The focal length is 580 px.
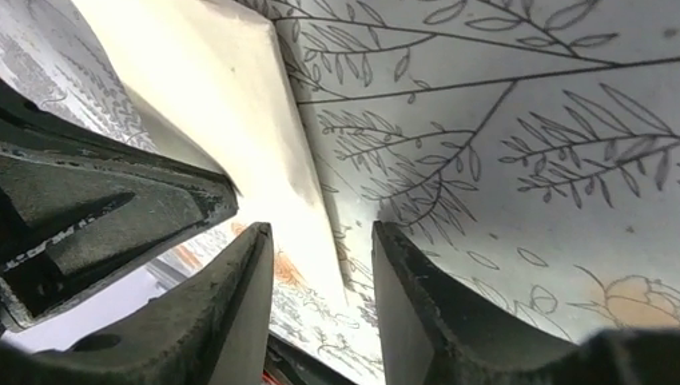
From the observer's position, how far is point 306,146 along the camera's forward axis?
14.6 centimetres

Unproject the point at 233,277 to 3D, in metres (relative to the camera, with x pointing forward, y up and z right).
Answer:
(0.103, -0.015, -0.019)

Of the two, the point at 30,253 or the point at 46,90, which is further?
the point at 46,90

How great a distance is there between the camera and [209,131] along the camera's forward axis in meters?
0.18

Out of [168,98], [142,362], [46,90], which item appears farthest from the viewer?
[46,90]

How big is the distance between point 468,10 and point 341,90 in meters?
0.04

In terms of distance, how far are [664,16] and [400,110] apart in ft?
0.17

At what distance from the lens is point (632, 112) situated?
73mm

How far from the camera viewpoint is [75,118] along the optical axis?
0.34 meters

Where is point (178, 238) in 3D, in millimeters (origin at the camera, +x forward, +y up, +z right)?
(208, -16, -58)

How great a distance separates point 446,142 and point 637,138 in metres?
0.04

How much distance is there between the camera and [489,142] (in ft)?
0.32

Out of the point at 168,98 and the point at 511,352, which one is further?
the point at 168,98

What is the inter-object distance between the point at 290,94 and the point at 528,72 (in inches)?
2.48

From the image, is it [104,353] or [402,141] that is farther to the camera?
[402,141]

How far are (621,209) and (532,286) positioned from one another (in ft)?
0.13

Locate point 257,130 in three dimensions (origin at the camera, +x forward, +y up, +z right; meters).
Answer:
(0.158, 0.017, -0.023)

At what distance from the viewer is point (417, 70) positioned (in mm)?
95

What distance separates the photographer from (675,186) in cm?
7.7

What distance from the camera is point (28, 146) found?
0.18 meters

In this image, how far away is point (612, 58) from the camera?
69 millimetres

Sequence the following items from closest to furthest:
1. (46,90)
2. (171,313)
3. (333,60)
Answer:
(171,313)
(333,60)
(46,90)

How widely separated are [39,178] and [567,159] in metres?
0.17
